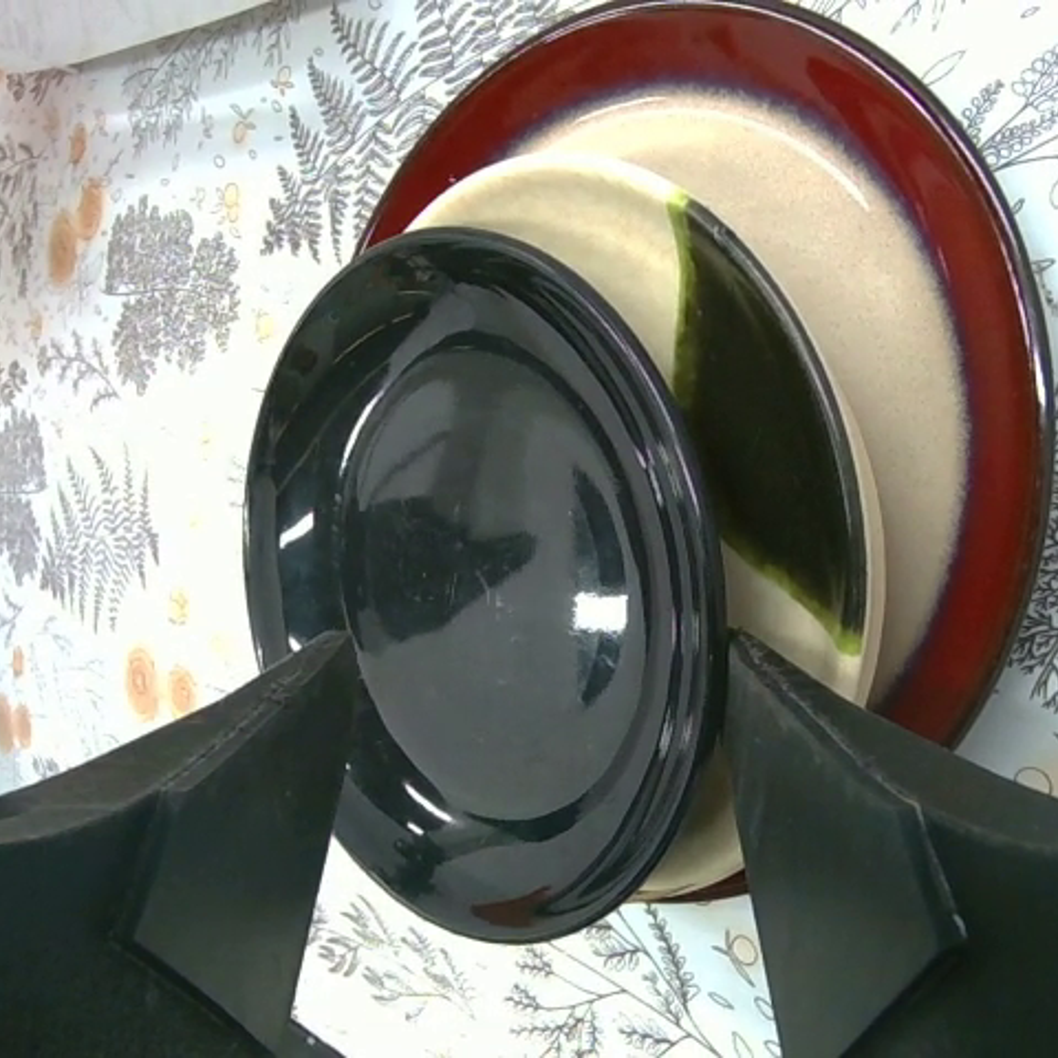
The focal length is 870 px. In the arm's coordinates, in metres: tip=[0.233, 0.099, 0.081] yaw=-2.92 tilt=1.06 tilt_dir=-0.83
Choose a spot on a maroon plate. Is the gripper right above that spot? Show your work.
Maroon plate: at (779, 54)
Going straight down, the gripper lands at: (576, 643)
Gap right in the image ≈ 0.021 m
Gap up in the image ≈ 0.114 m
Image right, in the arm's axes = (cos(yaw), sin(yaw)) = (cos(-2.92), sin(-2.92)) = (-0.976, -0.220)
Image up, in the arm's axes = (-sin(yaw), cos(yaw)) = (0.220, -0.976)
Move = gap right × image right + gap up × image up = 0.021 × (-0.976, -0.220) + 0.114 × (0.220, -0.976) = (0.005, -0.116) m
New position = tip + move = (0.233, 0.099) + (0.005, -0.116) = (0.238, -0.017) m
Length of the move = √(0.005² + (-0.116)²) = 0.116 m
Lined up (within 0.02 m)? 0.116 ≥ 0.02, so no
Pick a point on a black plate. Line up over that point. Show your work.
Black plate: at (477, 497)
Going straight down, the gripper lands at: (576, 643)
Gap right in the image ≈ -0.027 m
Gap up in the image ≈ 0.027 m
Image right, in the arm's axes = (cos(yaw), sin(yaw)) = (cos(-2.92), sin(-2.92)) = (-0.976, -0.220)
Image up, in the arm's axes = (-sin(yaw), cos(yaw)) = (0.220, -0.976)
Move = gap right × image right + gap up × image up = -0.027 × (-0.976, -0.220) + 0.027 × (0.220, -0.976) = (0.032, -0.020) m
New position = tip + move = (0.233, 0.099) + (0.032, -0.020) = (0.265, 0.079) m
Length of the move = √(0.032² + (-0.020)²) = 0.038 m
Lined up to begin with (within 0.02 m)? 0.038 ≥ 0.02, so no
